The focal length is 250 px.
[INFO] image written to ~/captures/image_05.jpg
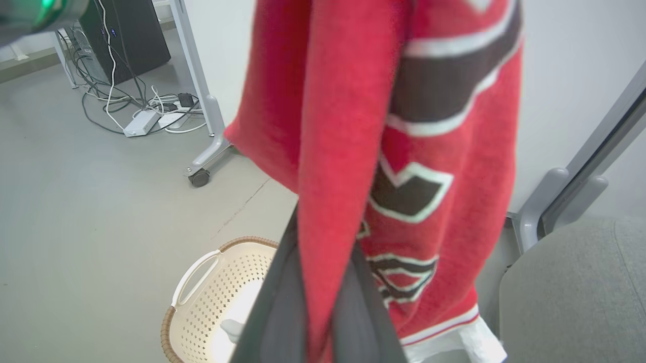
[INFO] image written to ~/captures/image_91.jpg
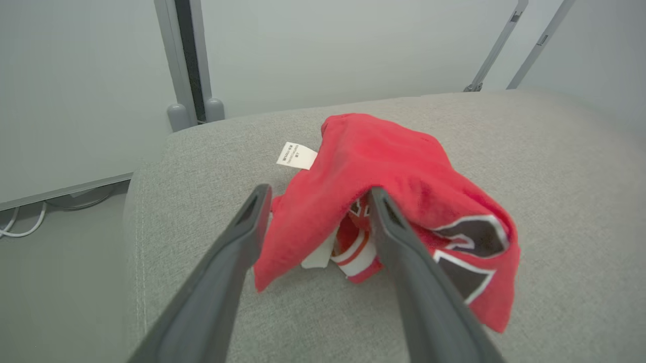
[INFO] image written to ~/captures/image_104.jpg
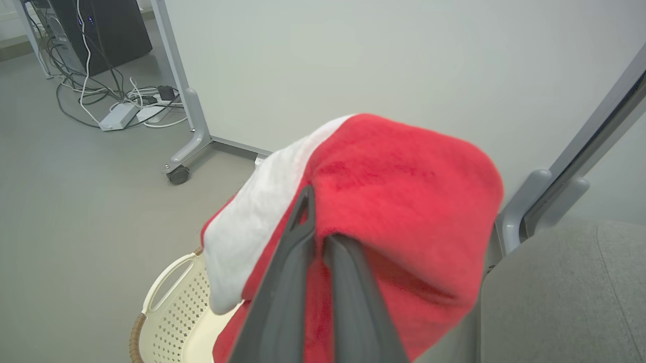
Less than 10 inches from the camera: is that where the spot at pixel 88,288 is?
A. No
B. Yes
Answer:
A
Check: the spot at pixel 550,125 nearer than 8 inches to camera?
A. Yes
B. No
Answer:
B
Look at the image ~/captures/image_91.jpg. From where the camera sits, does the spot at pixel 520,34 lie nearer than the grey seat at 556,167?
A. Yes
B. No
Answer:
B
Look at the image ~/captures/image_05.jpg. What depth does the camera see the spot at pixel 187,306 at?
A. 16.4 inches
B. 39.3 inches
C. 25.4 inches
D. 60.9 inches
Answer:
A
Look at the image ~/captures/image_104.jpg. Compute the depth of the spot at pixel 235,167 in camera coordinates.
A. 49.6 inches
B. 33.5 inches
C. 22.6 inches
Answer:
B
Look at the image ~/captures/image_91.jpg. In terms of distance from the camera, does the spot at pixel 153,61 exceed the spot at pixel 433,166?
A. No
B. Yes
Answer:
B
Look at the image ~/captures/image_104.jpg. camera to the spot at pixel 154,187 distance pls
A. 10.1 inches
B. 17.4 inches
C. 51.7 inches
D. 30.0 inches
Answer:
D
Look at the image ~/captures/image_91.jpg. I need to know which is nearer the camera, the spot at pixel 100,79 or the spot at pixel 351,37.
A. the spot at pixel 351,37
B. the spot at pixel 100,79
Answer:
B
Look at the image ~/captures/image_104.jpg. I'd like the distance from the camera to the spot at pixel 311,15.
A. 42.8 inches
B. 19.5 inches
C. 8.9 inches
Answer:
B
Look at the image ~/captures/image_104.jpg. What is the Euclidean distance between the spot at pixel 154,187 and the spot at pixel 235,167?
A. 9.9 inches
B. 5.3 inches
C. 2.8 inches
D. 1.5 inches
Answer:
A
